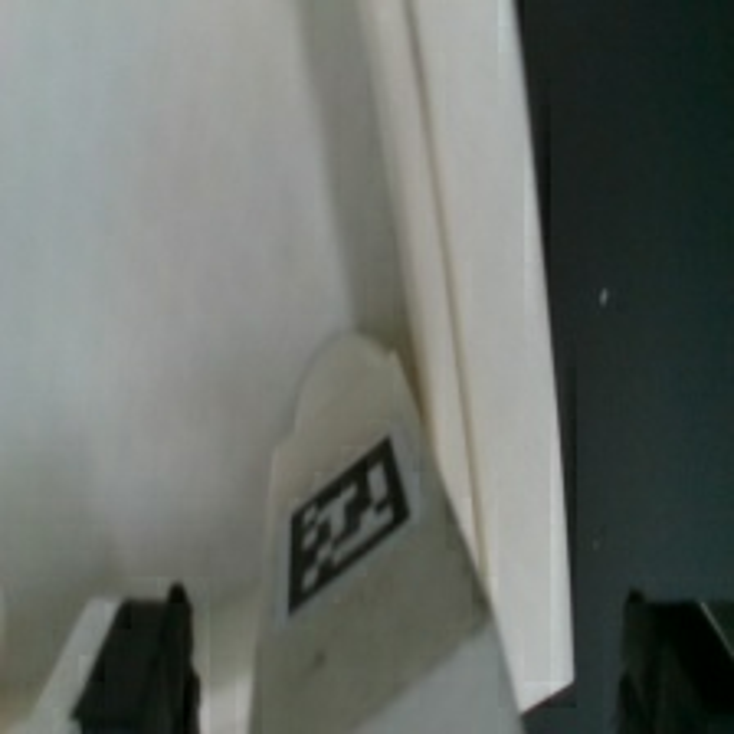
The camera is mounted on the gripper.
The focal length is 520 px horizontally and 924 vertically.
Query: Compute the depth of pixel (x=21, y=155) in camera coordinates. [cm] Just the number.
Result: 12.3
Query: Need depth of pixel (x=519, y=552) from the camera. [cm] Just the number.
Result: 12.7
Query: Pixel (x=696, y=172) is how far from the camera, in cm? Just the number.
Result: 14.8
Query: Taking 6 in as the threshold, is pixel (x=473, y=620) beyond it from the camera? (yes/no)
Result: No.
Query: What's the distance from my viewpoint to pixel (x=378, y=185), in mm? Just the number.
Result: 134
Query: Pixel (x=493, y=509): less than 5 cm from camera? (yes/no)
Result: No.
